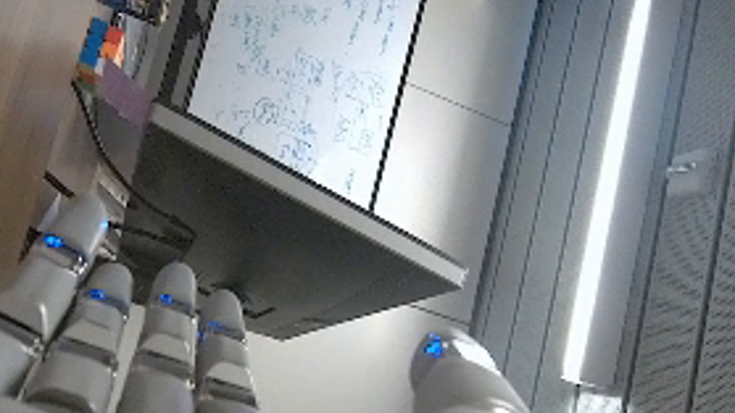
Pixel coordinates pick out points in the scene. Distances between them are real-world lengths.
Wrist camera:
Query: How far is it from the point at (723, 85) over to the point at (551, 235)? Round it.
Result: Around 0.7 m, point to point.
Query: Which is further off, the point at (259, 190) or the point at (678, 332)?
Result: The point at (678, 332) is more distant.
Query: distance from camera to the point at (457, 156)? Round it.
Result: I'd say 2.8 m.
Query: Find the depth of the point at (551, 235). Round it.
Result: 2.5 m, roughly.
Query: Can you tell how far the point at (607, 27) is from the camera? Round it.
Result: The camera is 2.7 m from the point at (607, 27).
